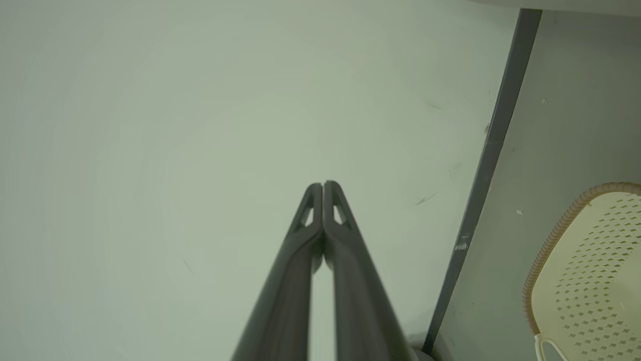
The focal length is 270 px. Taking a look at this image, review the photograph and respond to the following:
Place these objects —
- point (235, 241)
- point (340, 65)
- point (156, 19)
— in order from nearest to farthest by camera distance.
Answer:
point (156, 19) < point (340, 65) < point (235, 241)

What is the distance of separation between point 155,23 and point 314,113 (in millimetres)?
290

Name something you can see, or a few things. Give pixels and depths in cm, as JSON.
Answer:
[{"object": "basket", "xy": [599, 277], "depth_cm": 40.4}]

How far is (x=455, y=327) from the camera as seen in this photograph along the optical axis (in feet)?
2.785

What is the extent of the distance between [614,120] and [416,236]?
45.8 centimetres

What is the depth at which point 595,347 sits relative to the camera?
0.391 meters

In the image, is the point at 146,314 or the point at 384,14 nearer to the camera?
the point at 384,14

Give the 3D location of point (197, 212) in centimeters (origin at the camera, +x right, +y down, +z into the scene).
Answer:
(-26.4, 6.8, 57.6)

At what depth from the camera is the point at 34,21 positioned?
375 mm

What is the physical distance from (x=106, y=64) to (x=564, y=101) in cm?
74.2

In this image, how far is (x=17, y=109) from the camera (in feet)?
1.347

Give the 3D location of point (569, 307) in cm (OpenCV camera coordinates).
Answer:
(39.6, 20.2, 42.2)

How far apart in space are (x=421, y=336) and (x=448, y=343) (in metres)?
0.132

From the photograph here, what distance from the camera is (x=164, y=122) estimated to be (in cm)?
48.5

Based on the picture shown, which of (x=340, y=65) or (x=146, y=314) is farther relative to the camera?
(x=146, y=314)

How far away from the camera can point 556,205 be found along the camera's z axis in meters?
0.499

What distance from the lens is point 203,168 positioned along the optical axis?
1.773 feet

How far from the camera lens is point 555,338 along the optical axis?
413 mm
